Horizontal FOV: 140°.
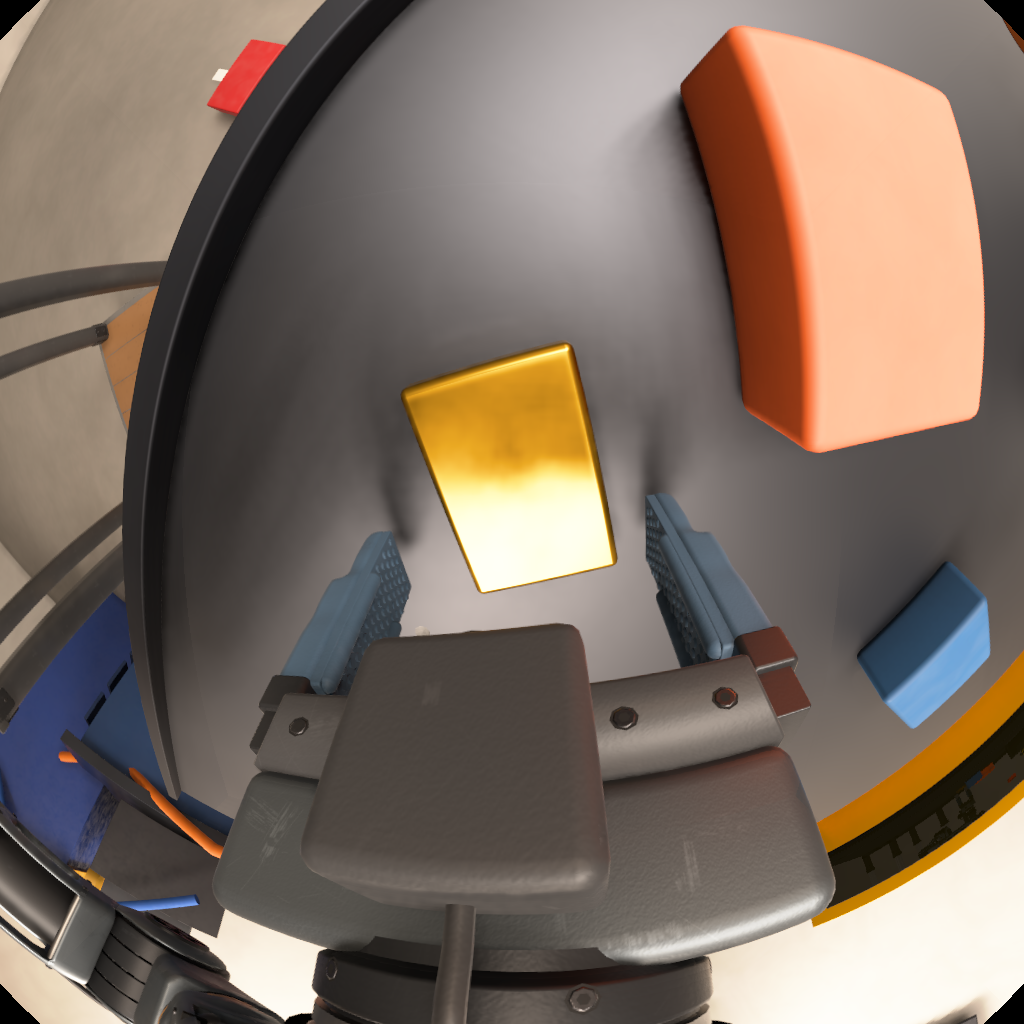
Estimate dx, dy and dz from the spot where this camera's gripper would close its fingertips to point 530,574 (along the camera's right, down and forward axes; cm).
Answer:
(0.4, 1.3, 0.9)

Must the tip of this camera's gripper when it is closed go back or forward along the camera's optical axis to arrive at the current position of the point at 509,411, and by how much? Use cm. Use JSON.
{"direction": "back", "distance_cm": 2.3}

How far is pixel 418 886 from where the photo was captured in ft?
0.088

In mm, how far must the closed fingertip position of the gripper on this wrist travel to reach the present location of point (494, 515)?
15

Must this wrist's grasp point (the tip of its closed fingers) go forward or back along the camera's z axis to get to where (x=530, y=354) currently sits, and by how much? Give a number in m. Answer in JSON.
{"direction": "back", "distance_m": 0.031}

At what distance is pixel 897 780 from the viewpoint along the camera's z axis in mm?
721

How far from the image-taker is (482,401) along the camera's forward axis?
133mm

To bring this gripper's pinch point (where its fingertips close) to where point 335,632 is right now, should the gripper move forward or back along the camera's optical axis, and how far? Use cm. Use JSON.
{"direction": "back", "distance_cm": 5.1}

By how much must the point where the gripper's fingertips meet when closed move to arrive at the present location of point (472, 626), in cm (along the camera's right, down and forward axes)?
(-2.2, 4.3, 4.0)

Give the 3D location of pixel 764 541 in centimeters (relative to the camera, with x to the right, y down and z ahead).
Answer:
(11.8, 1.4, 17.2)

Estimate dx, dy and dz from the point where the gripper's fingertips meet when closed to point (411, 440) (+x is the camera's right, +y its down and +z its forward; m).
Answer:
(-0.041, -0.039, -0.005)

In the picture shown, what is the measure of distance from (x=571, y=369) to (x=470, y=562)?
3.27 inches

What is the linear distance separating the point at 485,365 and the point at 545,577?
3.38 inches

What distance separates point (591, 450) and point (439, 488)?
0.055m

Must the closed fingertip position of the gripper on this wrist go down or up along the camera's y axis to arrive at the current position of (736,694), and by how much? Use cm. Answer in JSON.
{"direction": "down", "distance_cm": 1.9}

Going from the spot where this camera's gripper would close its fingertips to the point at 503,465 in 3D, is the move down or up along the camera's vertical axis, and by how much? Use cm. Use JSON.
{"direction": "up", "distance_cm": 2.8}

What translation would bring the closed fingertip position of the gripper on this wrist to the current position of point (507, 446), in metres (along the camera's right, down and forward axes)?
(-0.005, -0.034, -0.017)

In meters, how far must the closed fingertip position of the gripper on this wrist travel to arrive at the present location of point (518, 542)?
0.002

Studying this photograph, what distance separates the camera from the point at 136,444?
0.129 meters

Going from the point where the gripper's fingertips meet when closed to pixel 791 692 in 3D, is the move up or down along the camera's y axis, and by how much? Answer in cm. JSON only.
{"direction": "down", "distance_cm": 2.4}
